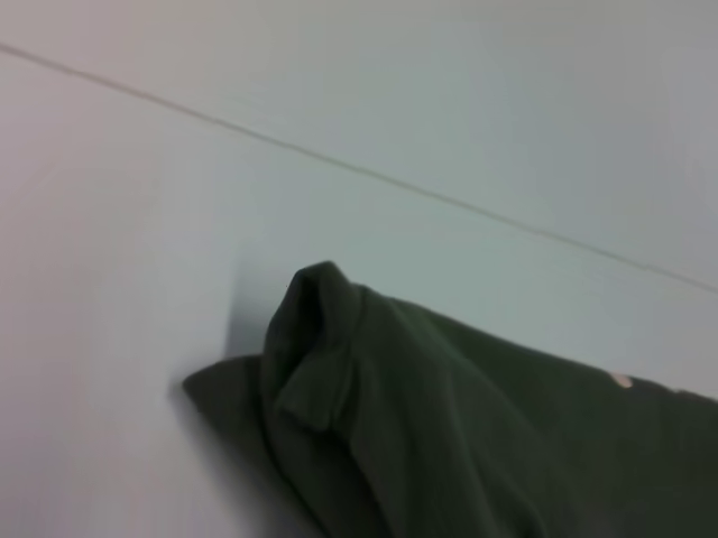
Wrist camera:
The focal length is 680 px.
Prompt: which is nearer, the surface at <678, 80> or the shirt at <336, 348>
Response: shirt at <336, 348>

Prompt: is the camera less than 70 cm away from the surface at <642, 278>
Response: yep

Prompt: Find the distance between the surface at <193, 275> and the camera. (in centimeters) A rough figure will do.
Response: 27

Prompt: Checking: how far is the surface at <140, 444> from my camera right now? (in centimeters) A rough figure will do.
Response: 22

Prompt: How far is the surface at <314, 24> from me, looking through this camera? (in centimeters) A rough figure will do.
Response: 43

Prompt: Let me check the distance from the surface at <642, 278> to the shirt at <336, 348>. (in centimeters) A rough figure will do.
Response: 24

